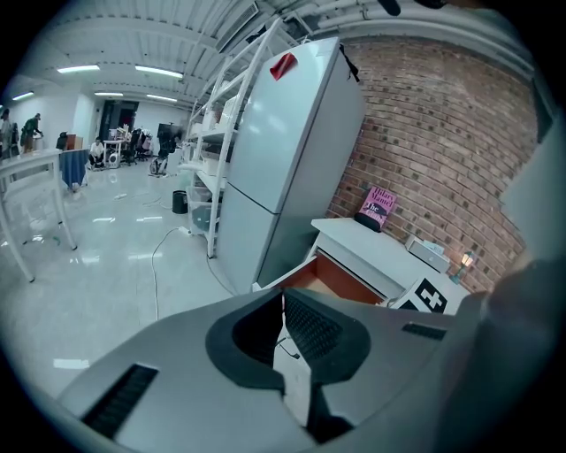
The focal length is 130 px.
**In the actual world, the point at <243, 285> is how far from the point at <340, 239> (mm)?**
roughly 678 millimetres

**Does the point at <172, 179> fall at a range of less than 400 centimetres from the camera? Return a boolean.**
true

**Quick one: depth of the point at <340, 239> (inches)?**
roughly 15 inches

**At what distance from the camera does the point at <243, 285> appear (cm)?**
roughly 79 centimetres

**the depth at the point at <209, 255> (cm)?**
roughly 107 centimetres

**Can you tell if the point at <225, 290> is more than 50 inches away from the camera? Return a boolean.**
false

